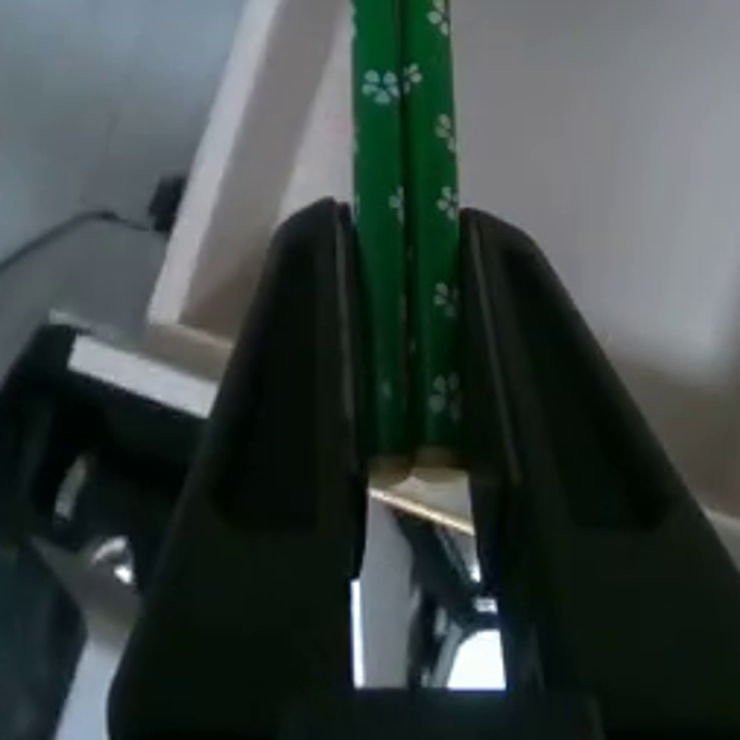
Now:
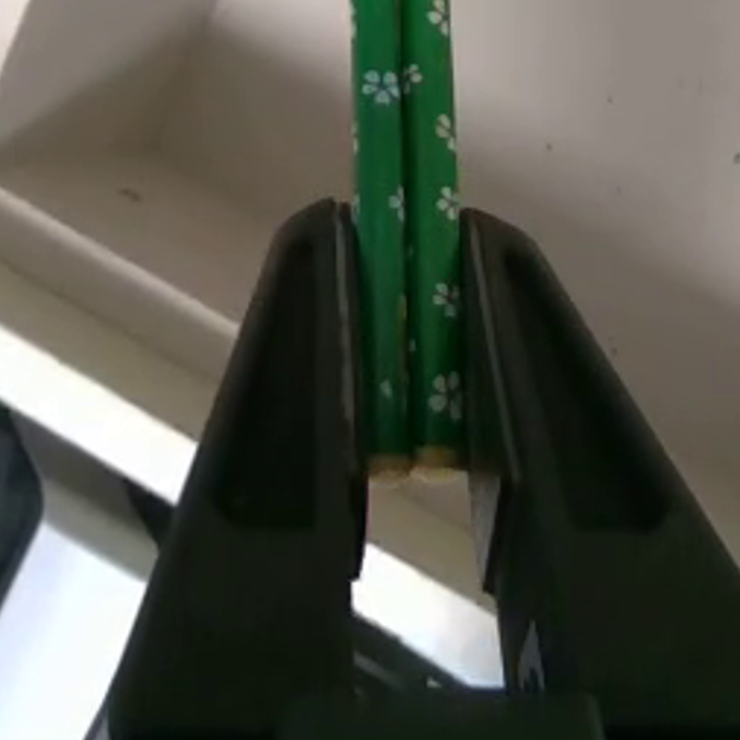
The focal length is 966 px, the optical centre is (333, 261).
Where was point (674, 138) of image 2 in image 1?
[558, 258]
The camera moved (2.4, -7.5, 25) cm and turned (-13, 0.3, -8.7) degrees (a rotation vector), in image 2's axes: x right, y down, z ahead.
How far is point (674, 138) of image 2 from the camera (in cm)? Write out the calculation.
Same point in image 1: (558, 258)
Lens distortion: small
Corrected for the turn = (558, 258) rotated by (13, -0.3, 8.7) degrees = (572, 71)
Disparity in x = 572 - 674 = -102 px
Pixels from centre = 572 - 333 = 239 px
Depth = (focal length × move right - pixels from centre × move ahead) / disparity = (966 × 2.4 - 239 × 25) / (-102) = (2318.4 - 5975) / (-102) = -3656.6 / (-102) = 35.8 cm
